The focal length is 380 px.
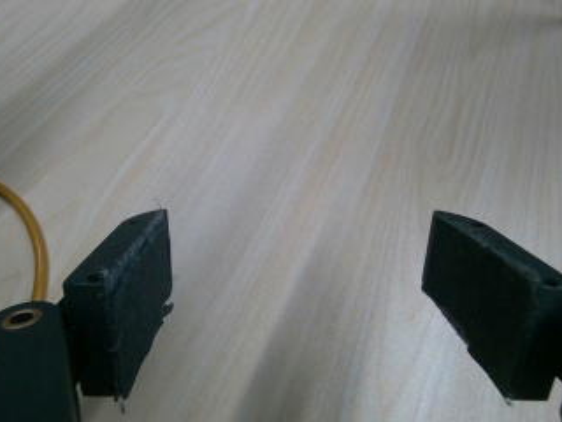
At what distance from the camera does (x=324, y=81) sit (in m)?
0.25

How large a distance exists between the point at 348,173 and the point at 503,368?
14.3 cm

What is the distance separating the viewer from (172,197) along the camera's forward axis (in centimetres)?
19.4

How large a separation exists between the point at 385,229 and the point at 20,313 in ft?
0.53

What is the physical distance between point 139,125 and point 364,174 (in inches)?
5.16

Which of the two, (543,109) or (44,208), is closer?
(44,208)

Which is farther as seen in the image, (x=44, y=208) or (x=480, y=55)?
(x=480, y=55)

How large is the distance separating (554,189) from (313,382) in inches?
6.59

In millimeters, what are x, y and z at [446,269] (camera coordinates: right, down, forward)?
(40, 14, 94)

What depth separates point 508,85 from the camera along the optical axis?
254 mm

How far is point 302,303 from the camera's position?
6.69 inches

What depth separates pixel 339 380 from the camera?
6.07 inches

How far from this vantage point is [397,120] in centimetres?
23.2

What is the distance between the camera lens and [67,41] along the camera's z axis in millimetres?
255

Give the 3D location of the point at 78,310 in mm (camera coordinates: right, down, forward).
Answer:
(-37, 18, 67)

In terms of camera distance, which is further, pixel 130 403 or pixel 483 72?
pixel 483 72

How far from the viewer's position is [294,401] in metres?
0.15

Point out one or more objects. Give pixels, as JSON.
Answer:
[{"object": "ring", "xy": [25, 218]}]
